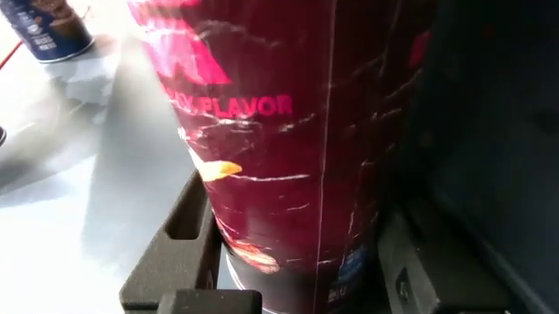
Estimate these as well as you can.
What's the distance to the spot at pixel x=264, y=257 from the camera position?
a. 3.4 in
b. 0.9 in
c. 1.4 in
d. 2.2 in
a
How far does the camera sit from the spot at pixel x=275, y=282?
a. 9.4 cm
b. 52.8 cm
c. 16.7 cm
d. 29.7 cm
a
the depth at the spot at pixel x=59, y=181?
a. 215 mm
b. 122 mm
a
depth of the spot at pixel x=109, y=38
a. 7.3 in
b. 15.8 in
b
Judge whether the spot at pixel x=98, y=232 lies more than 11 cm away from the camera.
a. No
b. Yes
b
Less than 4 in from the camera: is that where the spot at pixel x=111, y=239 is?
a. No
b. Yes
a
